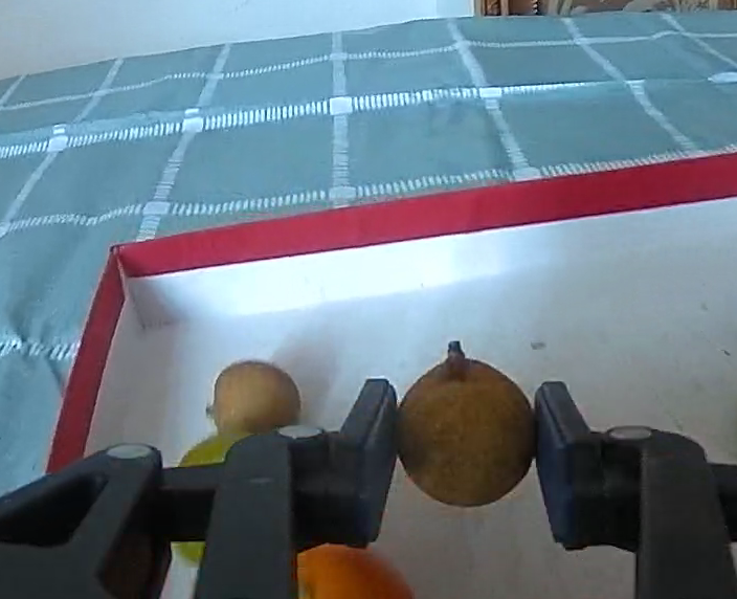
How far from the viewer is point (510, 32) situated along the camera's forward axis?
55.5 cm

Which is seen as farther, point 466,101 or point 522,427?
point 466,101

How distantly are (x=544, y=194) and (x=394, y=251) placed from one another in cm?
6.0

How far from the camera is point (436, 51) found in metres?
0.532

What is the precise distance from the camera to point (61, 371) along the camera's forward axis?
0.895ft

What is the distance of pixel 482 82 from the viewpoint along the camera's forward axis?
47.8 cm

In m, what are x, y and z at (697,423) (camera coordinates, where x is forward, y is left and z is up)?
(0.218, -0.098, -0.039)

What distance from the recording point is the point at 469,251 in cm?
28.6

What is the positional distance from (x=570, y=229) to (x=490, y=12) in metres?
0.585

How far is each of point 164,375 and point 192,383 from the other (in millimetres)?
11

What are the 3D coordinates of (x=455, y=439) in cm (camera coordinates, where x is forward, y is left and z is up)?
(13.6, -1.5, -2.5)

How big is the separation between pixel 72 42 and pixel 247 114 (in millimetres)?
429

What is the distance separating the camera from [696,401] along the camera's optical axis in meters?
0.225

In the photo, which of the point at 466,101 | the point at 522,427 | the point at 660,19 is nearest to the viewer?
the point at 522,427

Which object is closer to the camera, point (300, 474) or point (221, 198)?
point (300, 474)

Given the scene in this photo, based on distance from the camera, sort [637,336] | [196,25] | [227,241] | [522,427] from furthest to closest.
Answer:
[196,25], [227,241], [637,336], [522,427]

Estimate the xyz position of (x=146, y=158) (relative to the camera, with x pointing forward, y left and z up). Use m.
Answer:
(0.425, 0.127, 0.077)

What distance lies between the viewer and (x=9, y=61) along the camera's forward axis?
0.759 m

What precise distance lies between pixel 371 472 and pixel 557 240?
0.648ft

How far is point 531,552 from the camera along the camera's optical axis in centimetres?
19.0

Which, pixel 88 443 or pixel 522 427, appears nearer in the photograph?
pixel 522 427

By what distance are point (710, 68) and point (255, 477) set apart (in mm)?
476

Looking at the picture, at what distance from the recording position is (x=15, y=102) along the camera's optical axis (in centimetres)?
54.9
